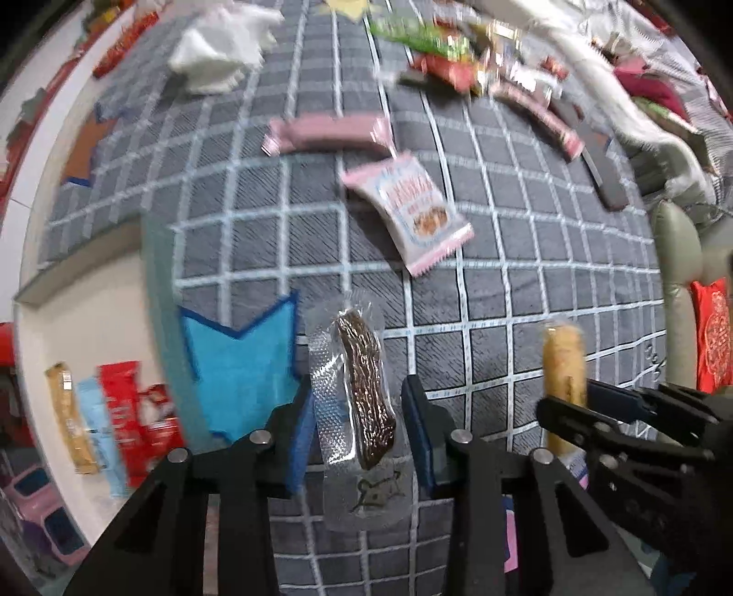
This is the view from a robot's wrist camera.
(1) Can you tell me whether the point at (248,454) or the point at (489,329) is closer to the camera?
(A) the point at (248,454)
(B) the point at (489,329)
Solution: (A) the point at (248,454)
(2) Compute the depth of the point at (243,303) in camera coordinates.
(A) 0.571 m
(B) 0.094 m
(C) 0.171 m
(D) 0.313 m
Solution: (C) 0.171 m
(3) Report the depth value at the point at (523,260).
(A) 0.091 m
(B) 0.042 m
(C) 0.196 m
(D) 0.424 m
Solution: (C) 0.196 m
